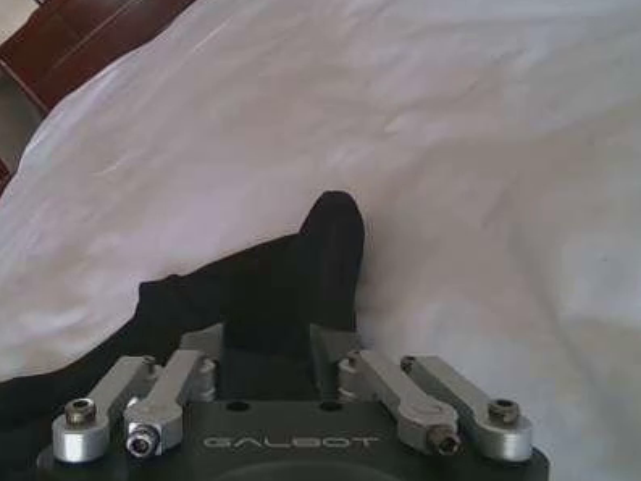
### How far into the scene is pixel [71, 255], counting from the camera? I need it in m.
Roughly 0.559 m.

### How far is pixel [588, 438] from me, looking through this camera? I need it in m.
It's about 0.200 m away.

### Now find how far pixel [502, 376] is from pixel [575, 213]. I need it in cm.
About 7.4 cm.

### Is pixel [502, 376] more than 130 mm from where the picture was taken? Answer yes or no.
Yes.

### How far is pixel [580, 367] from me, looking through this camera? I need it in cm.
I'd say 21.6 cm.

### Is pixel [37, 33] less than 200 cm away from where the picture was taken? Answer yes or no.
No.

